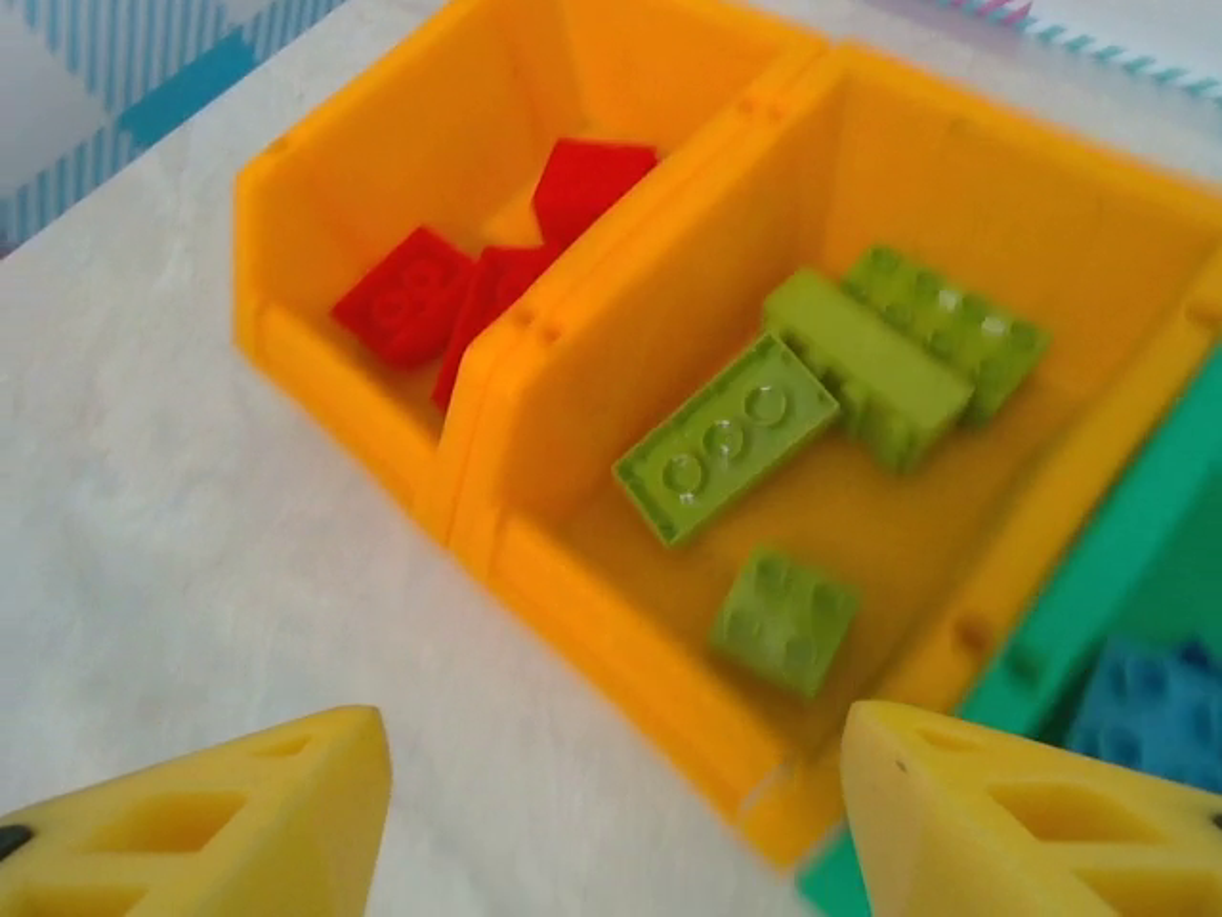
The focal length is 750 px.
- Ranked by vertical place in the image, with rank 1 nearest the top edge, which of the lime brick seen at x=766, y=402 or the square blue brick seen at x=1152, y=705 has the higher-numbered rank?
- The square blue brick.
- Imagine arms parked at each side of the frame. Which arm, left or right, would need to stretch less to reach the square blue brick seen at x=1152, y=705?
- Right.
- Which way, right or left in the camera view, would the square blue brick seen at x=1152, y=705 need to slide to close the horizontal gap with the lime brick seen at x=766, y=402?
- Left.
